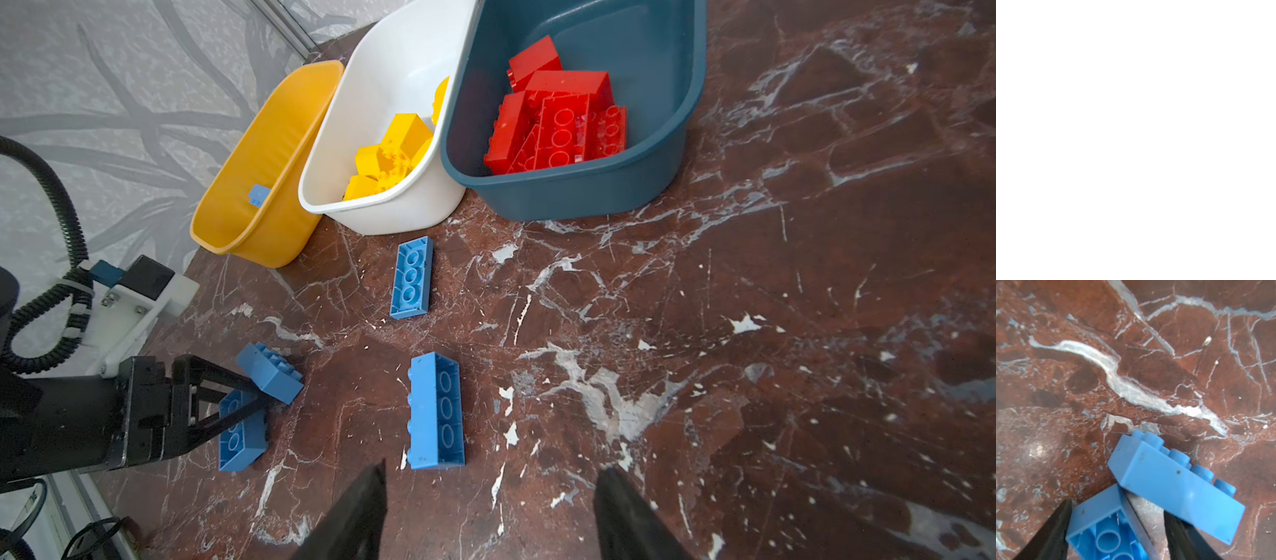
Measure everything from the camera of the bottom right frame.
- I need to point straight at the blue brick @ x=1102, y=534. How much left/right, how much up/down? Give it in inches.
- Left: 0.3 in, down: 0.1 in
